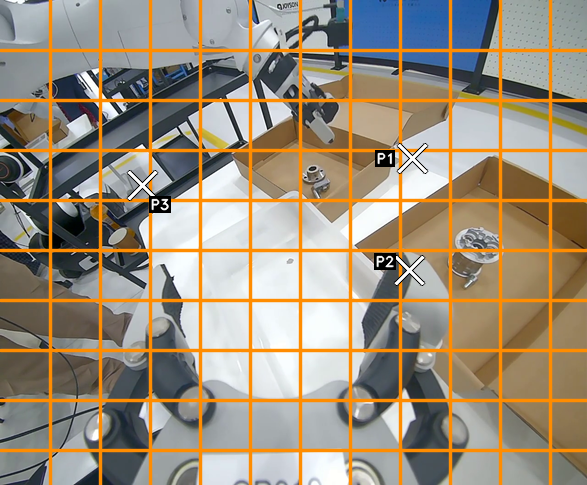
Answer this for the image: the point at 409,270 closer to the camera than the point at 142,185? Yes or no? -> Yes.
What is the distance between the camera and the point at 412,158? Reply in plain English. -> Approximately 53.1 inches.
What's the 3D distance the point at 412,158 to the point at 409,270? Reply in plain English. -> Roughly 61.3 inches in a straight line.
